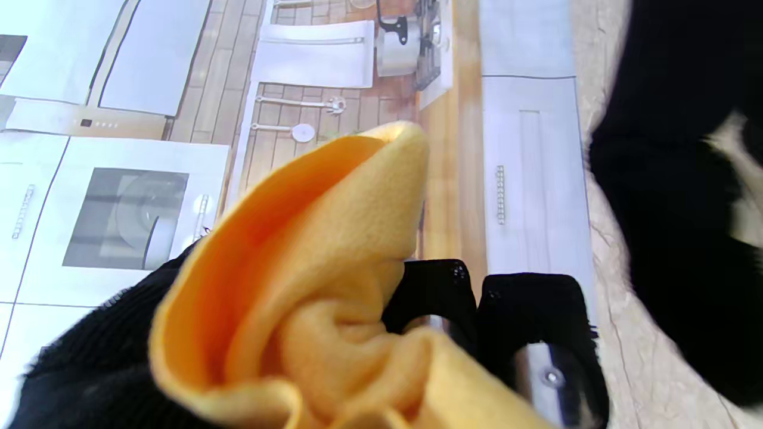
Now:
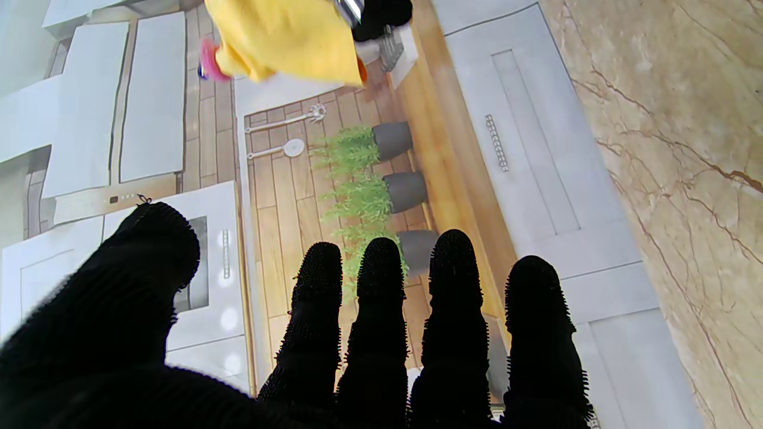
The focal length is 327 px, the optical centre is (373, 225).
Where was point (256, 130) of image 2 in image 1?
[268, 101]
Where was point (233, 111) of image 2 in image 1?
[249, 73]
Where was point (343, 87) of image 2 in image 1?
[370, 89]
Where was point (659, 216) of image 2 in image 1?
[630, 313]
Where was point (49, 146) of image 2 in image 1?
[24, 38]
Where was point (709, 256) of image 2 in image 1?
[667, 365]
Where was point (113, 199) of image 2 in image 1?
[86, 122]
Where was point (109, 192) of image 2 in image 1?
[84, 113]
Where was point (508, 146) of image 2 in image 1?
[510, 201]
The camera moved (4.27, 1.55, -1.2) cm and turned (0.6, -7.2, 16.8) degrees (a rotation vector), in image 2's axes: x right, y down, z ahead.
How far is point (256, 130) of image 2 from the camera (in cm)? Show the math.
In image 1: (268, 101)
Lens distortion: small
With the camera's turn undone = (268, 101) rotated by (-0.6, 7.2, -16.8) degrees = (282, 138)
Disparity in x = 282 - 256 = 26 px
Pixels from centre = 282 - 373 = -91 px
Depth = (focal length * move right - pixels from centre * move ahead) / disparity = (327 * 4.27 - (-91) * (-1.2)) / 26 = (1396.29 - 109.2) / 26 = 1287.09 / 26 = 49.5 cm
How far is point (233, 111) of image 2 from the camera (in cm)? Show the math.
In image 1: (249, 73)
Lens distortion: small
With the camera's turn undone = (249, 73) rotated by (-0.6, 7.2, -16.8) degrees = (258, 118)
Disparity in x = 258 - 233 = 25 px
Pixels from centre = 258 - 373 = -115 px
Depth = (focal length * move right - pixels from centre * move ahead) / disparity = (327 * 4.27 - (-115) * (-1.2)) / 25 = (1396.29 - 138) / 25 = 1258.29 / 25 = 50.3 cm
